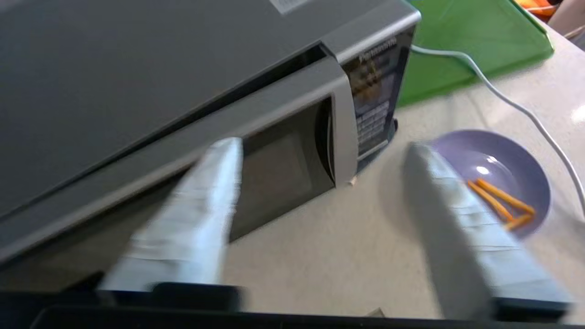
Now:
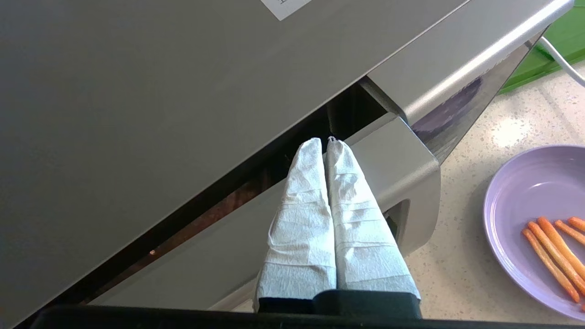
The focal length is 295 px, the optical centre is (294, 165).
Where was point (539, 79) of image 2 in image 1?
[468, 88]
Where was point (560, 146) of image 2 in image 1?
[474, 130]
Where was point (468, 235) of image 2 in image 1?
[409, 188]
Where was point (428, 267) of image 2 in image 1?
[378, 209]
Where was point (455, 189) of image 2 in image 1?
[403, 157]
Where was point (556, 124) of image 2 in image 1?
[477, 118]
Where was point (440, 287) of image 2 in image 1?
[386, 222]
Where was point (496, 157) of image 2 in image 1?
[433, 138]
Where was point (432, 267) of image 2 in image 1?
[381, 209]
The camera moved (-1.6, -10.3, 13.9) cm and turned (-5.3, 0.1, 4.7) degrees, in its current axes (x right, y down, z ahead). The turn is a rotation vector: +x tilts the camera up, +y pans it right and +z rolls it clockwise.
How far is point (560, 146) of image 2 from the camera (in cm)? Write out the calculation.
Same point in image 1: (474, 130)
Lens distortion: small
With the camera's turn undone = (474, 130) rotated by (5.3, -0.1, -4.7) degrees = (472, 87)
Parallax in x = 472 - 560 = -88 px
Pixels from centre = 472 - 294 = 178 px
Depth = (focal length · move right - pixels from centre · move ahead) / parallax = (295 · (-1.6) - 178 · 13.9) / (-88) = (-472 - 2474.2) / (-88) = -2946.2 / (-88) = 33.5 cm
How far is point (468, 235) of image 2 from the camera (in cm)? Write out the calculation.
Same point in image 1: (409, 188)
Lens distortion: small
With the camera's turn undone = (409, 188) rotated by (5.3, -0.1, -4.7) degrees = (409, 151)
Parallax in y = 151 - 235 = -84 px
Pixels from centre = 151 - 165 = -14 px
Depth = (focal length · move down - pixels from centre · move ahead) / parallax = (295 · (-10.3) - (-14) · 13.9) / (-84) = (-3038.5 - (-194.6)) / (-84) = -2843.9 / (-84) = 33.9 cm
